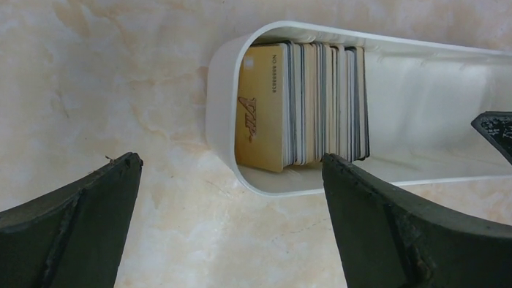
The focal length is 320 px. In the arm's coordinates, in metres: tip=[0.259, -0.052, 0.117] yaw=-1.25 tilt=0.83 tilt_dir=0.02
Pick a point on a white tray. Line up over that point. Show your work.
White tray: pixel (437, 82)
Where the gripper would land: (189, 133)
Offset right in the picture ≈ 0.259 m
Offset up in the picture ≈ 0.044 m
Picture right, in the arm's axes = (cos(yaw), sin(yaw)) = (cos(-1.25), sin(-1.25)) = (0.315, -0.949)
Picture up, in the arm's axes = (-sin(yaw), cos(yaw)) = (0.949, 0.315)
Move = offset right · picture right + offset up · picture up = 0.259 · (0.315, -0.949) + 0.044 · (0.949, 0.315) = (0.123, -0.232) m
Target = tip + move = (0.259, -0.052) + (0.123, -0.232) = (0.382, -0.284) m
Distance to move = √(0.123² + (-0.232)²) = 0.263 m
Already lined up (within 0.02 m)? 0.263 ≥ 0.02, so no
